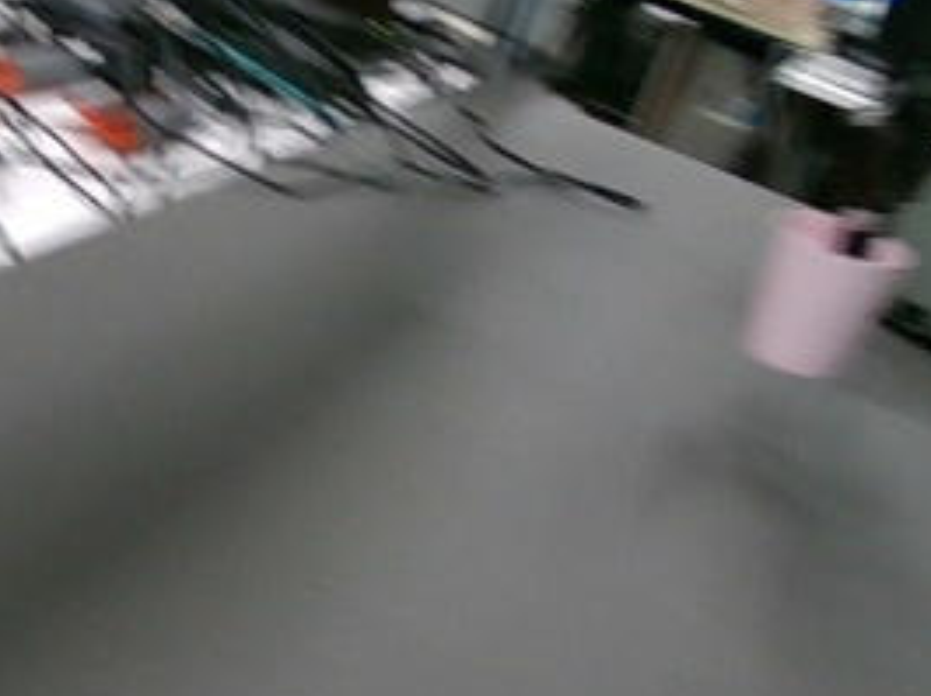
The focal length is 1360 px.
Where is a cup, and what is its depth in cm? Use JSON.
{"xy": [817, 292], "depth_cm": 93.4}
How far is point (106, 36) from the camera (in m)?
1.10
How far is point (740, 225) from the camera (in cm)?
129.7
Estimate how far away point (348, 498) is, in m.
0.65
